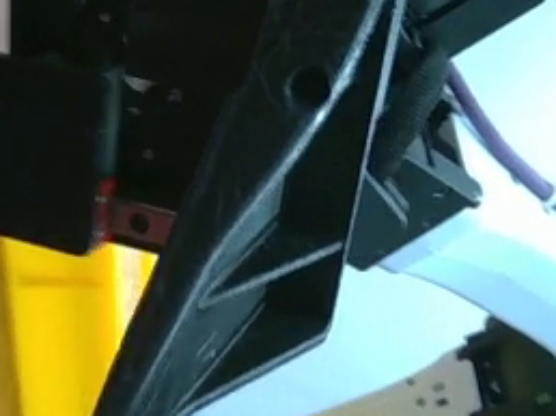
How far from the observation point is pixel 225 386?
17.3 cm

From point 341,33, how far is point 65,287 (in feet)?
0.964

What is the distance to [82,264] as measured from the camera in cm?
41.8

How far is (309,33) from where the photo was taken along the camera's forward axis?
0.167 meters

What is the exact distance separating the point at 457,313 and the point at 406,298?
2.19 inches

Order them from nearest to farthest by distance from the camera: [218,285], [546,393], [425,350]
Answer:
[218,285], [546,393], [425,350]

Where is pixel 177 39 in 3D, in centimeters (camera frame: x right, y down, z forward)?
(-2.3, -3.9, 19.8)

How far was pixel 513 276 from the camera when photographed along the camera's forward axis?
38.6cm

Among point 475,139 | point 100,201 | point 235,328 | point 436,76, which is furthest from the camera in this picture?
point 475,139

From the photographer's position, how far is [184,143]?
0.218 meters

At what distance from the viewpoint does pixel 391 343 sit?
0.904 m

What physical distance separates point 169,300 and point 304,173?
53 mm

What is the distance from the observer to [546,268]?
15.16 inches

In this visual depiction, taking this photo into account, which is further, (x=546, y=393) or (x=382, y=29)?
(x=546, y=393)

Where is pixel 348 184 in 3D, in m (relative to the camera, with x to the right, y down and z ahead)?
(0.015, -0.005, 0.189)

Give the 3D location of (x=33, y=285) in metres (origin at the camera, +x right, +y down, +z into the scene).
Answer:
(-0.127, 0.040, 0.426)

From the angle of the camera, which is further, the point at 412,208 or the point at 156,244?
the point at 412,208

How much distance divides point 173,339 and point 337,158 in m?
0.061

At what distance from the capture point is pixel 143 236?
0.222 m

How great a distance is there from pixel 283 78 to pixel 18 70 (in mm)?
80

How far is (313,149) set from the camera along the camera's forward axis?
0.187 metres

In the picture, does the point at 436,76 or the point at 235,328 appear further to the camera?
the point at 436,76

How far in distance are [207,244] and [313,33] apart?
46mm
